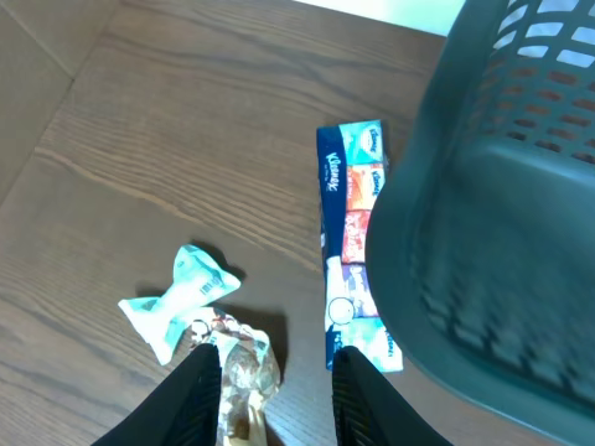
<question>Which is the closer of the two, the point at (x=15, y=162) or the point at (x=211, y=410)?</question>
<answer>The point at (x=211, y=410) is closest.</answer>
<question>Guess how far the tissue pack near (x=355, y=248) is from the lens.</question>
<answer>The camera is 16.4 inches from the tissue pack near (x=355, y=248).</answer>
<question>What distance is the small teal wrapper near (x=181, y=297) from the camera at?</question>
<answer>17.4 inches.</answer>
<question>Say which is more distant from the camera: the point at (x=274, y=372) or the point at (x=48, y=311).</question>
<answer>The more distant is the point at (x=48, y=311).</answer>
<question>How far is the point at (x=16, y=159) from where the picture was taken?</question>
<answer>21.3 inches.</answer>
